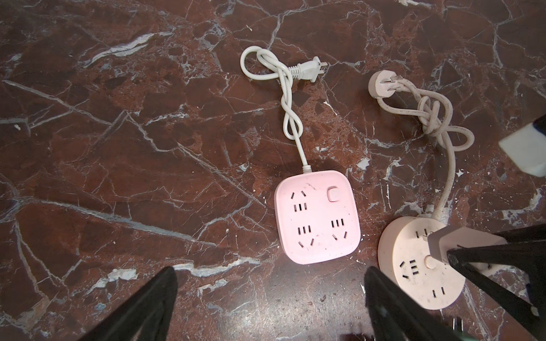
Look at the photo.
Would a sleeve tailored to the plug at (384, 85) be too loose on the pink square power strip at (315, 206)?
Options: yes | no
no
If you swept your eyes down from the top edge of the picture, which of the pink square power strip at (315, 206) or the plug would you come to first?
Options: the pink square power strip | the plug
the plug
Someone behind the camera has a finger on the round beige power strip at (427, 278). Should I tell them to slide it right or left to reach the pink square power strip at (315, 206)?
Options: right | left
left
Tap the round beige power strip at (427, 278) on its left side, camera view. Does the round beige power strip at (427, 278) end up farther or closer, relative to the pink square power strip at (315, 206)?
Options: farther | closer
farther
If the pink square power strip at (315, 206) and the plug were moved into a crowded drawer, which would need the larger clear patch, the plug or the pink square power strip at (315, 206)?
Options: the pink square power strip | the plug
the pink square power strip
